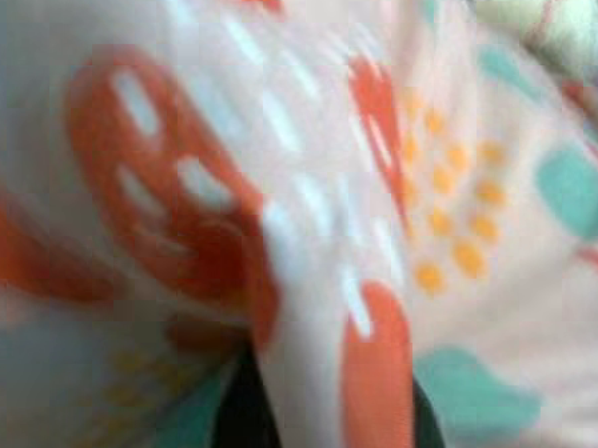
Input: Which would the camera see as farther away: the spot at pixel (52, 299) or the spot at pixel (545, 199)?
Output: the spot at pixel (545, 199)
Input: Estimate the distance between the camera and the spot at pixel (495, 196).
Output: 4.8 inches
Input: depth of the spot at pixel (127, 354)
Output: 3.4 inches
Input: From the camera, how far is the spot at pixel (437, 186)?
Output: 4.6 inches
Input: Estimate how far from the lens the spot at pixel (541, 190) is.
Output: 4.9 inches
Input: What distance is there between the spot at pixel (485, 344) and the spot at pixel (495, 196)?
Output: 1.3 inches
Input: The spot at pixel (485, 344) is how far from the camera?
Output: 4.2 inches
